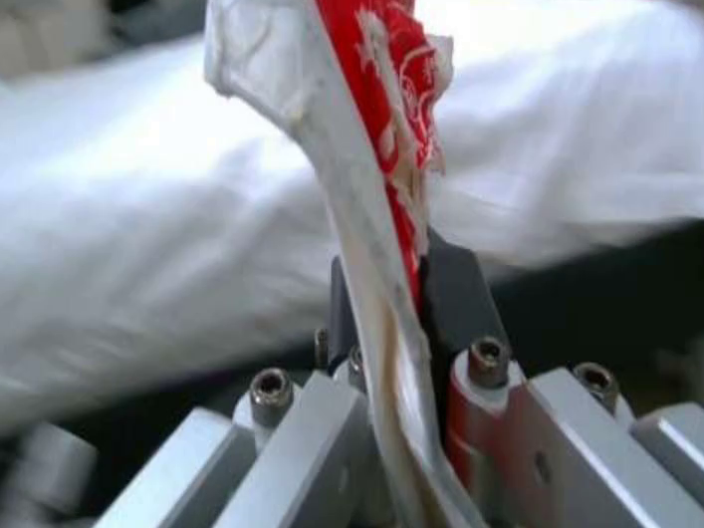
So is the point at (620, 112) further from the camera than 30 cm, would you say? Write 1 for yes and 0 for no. 1
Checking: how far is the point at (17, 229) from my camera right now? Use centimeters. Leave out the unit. 55.5
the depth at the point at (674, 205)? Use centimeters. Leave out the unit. 57.5
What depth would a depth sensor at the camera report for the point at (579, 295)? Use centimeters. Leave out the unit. 66.0
